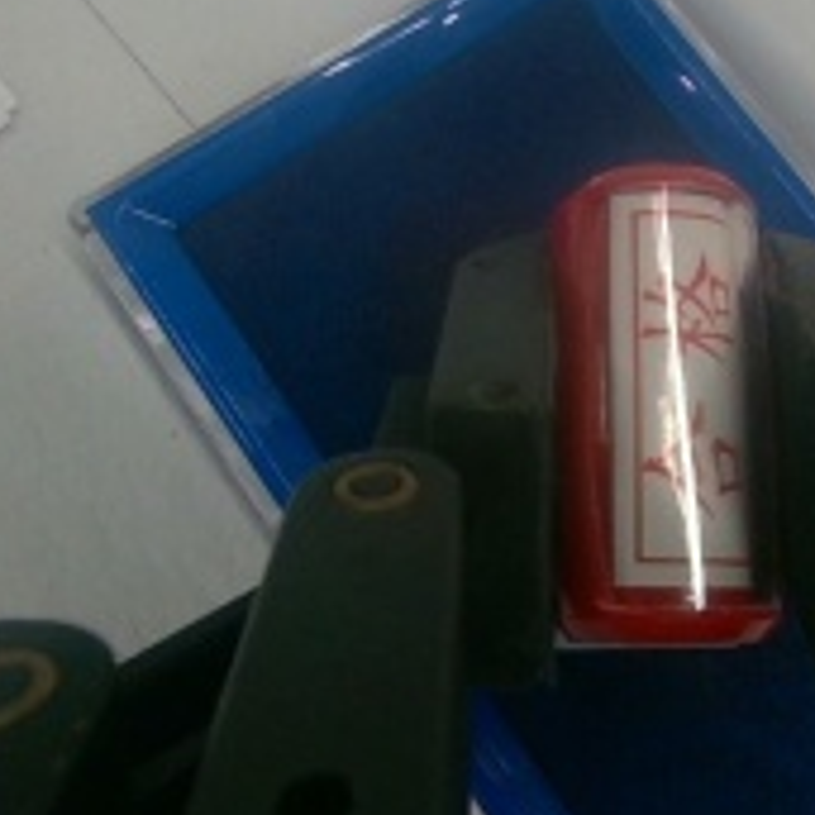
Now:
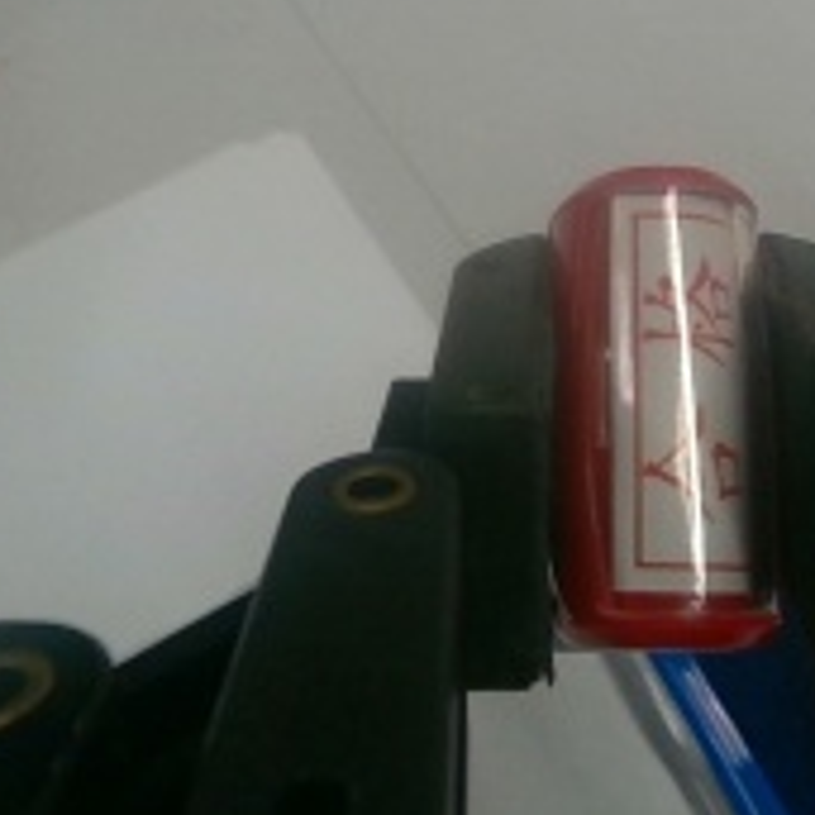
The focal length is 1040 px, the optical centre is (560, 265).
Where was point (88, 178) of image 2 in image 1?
out of view
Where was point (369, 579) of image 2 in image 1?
on the gripper
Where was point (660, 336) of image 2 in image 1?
moved
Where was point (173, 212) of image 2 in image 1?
out of view
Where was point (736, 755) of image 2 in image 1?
hidden
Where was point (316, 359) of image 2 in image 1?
out of view
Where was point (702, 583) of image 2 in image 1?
moved
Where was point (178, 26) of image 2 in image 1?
out of view
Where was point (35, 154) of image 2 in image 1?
out of view
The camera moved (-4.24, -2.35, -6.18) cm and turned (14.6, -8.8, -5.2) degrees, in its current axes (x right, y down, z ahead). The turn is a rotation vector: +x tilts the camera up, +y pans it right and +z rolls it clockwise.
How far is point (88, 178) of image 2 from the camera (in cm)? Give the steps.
In image 1: out of view, so can't triangulate
Depth: about 26.7 cm
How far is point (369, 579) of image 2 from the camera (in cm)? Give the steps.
In image 1: it moves with the camera, so can't triangulate
Depth: about 6.0 cm
